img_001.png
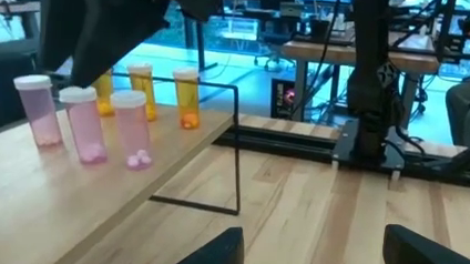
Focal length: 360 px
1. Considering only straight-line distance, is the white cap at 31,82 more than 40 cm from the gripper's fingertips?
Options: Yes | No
No
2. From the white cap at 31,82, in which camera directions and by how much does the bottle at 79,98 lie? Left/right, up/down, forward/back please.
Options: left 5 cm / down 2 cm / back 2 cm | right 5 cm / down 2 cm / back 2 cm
right 5 cm / down 2 cm / back 2 cm
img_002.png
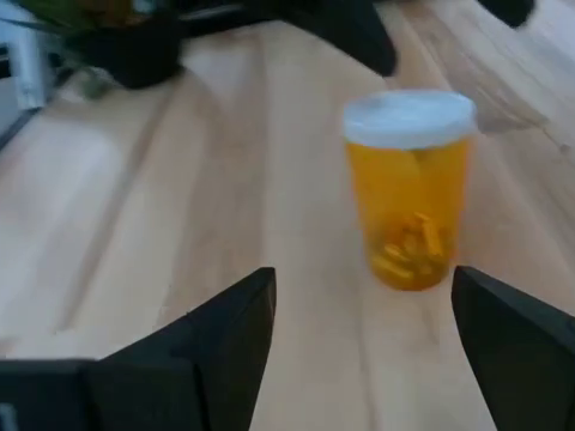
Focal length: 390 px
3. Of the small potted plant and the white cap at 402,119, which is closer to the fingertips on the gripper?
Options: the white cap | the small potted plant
the white cap
